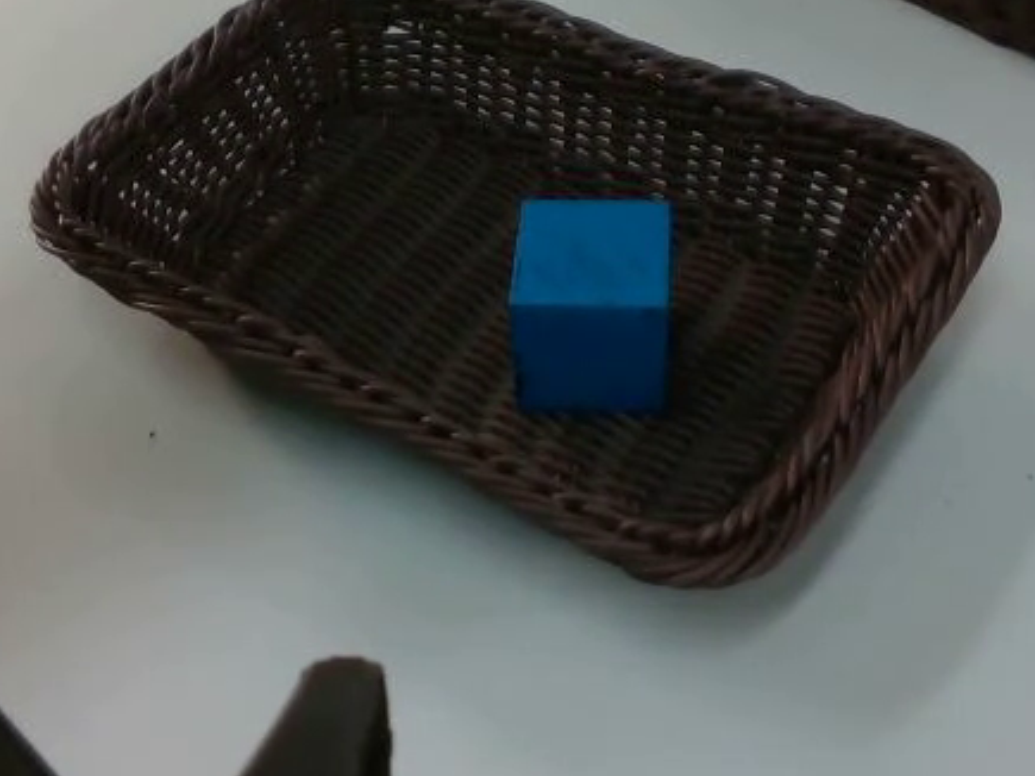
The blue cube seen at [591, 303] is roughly 48 mm across.
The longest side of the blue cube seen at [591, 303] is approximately 69 mm.
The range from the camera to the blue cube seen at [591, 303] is 443 mm.
